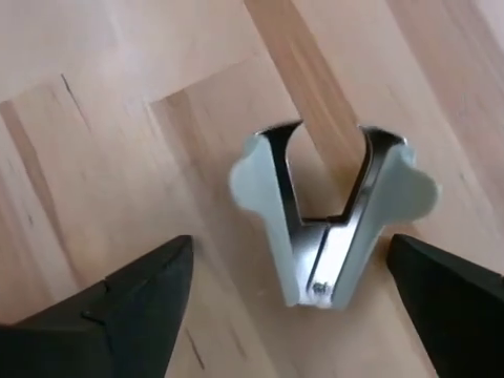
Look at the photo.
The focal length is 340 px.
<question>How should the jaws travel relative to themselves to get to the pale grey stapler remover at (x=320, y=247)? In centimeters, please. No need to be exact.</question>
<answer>Right: 1 centimeter, up: 1 centimeter and back: 1 centimeter.</answer>
